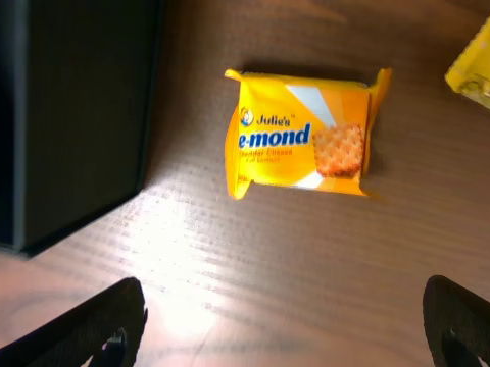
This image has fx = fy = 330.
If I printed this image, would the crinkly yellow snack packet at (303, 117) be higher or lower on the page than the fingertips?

In the image, the crinkly yellow snack packet at (303, 117) appears higher than the fingertips.

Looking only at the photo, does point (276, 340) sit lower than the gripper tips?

Yes.

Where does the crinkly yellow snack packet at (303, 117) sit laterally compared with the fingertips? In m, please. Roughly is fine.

It's 0.01 m right.

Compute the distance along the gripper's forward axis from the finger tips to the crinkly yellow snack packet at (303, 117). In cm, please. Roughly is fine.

About 7 cm.

